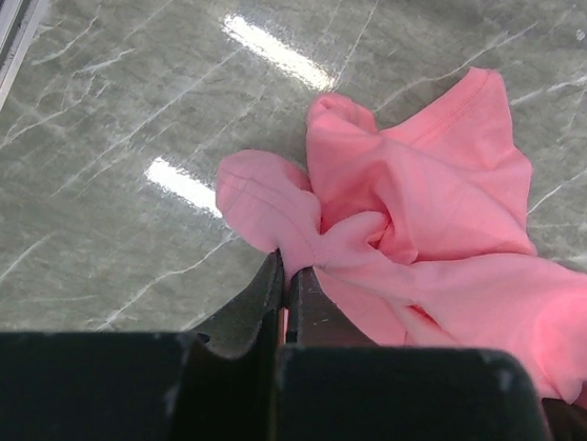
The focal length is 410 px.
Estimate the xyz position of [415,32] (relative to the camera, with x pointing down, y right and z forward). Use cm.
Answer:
(-13.2, 8.5, 28.2)

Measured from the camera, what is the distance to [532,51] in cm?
28.5

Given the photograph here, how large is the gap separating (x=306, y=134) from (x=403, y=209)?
82 mm

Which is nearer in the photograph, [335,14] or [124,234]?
[335,14]

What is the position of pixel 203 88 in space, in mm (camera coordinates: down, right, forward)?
(-92, -63, 290)

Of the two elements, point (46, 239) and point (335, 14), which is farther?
point (46, 239)

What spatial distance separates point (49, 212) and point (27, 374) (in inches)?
12.66

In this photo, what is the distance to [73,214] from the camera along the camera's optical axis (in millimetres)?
312

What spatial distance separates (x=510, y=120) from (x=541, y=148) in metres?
0.049

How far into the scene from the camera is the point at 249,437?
0.066 meters

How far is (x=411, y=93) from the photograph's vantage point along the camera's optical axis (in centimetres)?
29.2

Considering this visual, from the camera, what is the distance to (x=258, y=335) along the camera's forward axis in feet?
0.260

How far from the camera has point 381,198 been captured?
0.263m

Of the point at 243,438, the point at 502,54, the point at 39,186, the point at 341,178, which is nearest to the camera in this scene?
the point at 243,438

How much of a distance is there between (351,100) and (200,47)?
111 millimetres

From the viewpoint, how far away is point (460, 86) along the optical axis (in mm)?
268

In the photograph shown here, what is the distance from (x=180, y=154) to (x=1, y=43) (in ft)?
0.454

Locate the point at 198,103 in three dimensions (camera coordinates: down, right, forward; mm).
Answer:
(-83, -67, 292)

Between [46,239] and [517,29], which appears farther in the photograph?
[46,239]

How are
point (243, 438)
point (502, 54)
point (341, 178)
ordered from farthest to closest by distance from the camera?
point (502, 54)
point (341, 178)
point (243, 438)

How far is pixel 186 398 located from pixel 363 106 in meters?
0.276

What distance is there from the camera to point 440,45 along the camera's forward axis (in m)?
0.284

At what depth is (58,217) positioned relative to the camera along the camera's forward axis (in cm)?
31.2
